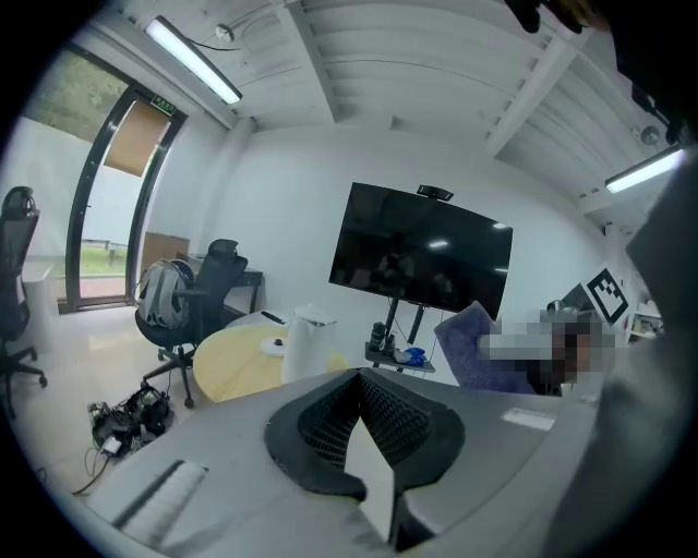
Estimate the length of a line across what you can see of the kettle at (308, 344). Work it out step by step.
Real size ≈ 13.1 cm
Edge pixels: (287, 341), (331, 349)
Size in the image = √((331 − 287)² + (349 − 341)²) = 45 px
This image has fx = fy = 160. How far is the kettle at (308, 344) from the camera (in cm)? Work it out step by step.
Distance from the camera = focal length × real size ÷ size in the image = 160 × 13.1 ÷ 45 = 46.6 cm
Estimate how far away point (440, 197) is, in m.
1.010
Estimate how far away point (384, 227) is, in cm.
99.1
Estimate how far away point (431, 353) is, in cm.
136.4
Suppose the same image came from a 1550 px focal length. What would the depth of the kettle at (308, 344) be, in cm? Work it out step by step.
Distance from the camera = focal length × real size ÷ size in the image = 1550 × 13.1 ÷ 45 = 451.2 cm
